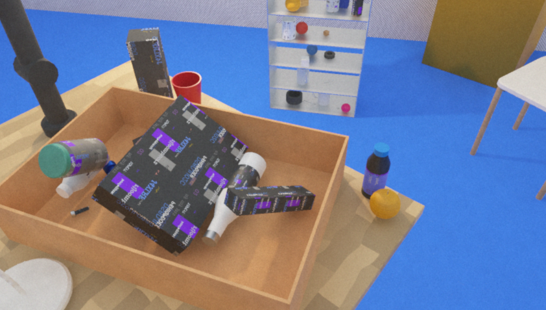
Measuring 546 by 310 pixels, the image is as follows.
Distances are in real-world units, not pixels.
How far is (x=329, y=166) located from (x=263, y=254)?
0.265 m

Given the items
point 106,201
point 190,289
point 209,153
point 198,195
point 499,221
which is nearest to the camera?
point 190,289

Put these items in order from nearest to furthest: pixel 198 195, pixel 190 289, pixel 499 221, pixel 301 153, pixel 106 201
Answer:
pixel 190 289
pixel 106 201
pixel 198 195
pixel 301 153
pixel 499 221

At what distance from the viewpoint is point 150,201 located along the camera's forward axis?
2.493 feet

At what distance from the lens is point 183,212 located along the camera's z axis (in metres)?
0.786

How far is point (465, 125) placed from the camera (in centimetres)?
242.2

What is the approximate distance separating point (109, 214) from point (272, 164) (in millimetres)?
377

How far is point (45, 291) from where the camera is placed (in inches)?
29.05

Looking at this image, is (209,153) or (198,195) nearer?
(198,195)

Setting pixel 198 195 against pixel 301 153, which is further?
pixel 301 153

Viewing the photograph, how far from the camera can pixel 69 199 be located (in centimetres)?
91.5

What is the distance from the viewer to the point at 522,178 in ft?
6.920

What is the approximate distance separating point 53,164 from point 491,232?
1808mm

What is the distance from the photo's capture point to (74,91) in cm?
123.1

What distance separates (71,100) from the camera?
1197 mm

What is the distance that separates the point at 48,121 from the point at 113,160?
215mm

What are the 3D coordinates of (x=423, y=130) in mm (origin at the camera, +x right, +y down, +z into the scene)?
(867, -138, 2393)

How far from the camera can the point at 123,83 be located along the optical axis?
125.8cm

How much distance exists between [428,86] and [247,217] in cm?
221.4

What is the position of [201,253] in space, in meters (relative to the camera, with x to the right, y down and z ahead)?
(-0.140, 0.192, 0.808)

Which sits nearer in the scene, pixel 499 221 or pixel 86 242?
pixel 86 242

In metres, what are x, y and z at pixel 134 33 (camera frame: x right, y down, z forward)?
(-0.343, -0.300, 1.025)

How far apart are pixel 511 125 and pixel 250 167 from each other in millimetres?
2108
